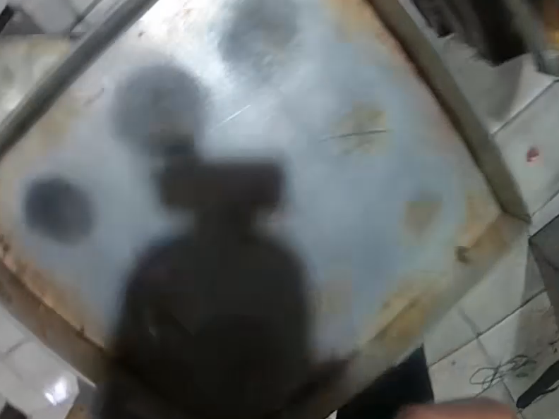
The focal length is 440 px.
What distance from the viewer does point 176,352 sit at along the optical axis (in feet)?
1.395

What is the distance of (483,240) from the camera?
0.480 metres

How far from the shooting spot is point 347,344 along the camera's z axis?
1.634 feet

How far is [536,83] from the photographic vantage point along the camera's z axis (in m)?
0.965

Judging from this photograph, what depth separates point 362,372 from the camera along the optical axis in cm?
48.1

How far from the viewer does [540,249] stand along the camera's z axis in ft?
3.570

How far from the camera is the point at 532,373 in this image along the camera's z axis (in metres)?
1.422

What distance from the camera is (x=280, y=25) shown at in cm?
37.2

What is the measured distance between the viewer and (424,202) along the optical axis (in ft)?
1.539
